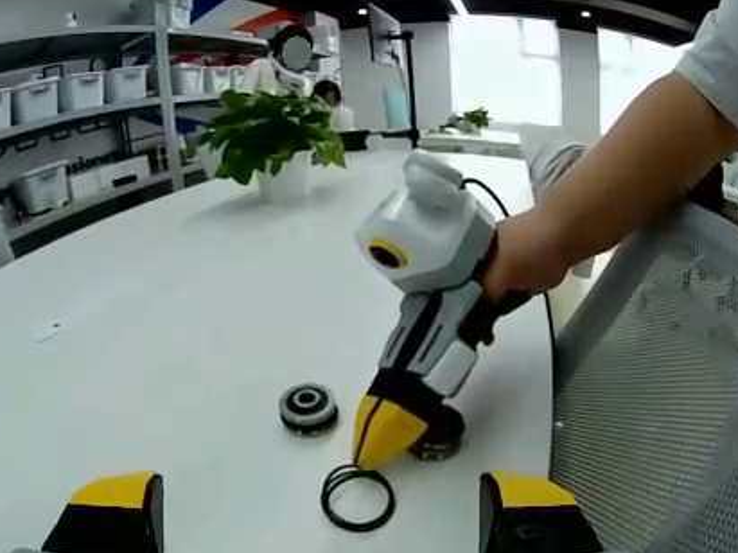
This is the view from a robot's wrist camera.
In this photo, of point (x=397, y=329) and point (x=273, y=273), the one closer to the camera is point (x=397, y=329).
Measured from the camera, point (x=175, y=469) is 8.6 inches away.
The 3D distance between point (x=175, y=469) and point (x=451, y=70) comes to 229.2 inches.
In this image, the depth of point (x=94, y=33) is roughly 57.2 inches.
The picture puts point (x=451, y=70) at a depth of 193.5 inches.
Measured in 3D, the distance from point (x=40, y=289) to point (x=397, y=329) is 26.1 inches.
